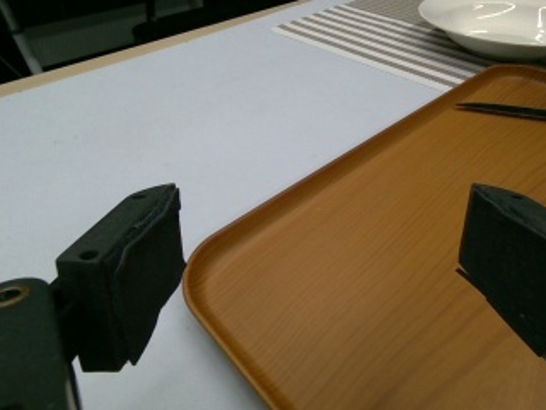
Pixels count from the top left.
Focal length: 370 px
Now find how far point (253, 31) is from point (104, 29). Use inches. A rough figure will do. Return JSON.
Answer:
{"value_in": 48}
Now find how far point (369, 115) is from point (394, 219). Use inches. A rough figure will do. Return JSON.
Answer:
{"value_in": 5}
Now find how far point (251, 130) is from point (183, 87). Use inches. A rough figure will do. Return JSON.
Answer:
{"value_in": 5}
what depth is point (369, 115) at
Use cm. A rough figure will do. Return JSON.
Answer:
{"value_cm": 32}
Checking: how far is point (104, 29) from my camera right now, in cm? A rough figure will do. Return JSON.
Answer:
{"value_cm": 146}
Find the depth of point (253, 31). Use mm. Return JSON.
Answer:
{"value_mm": 499}
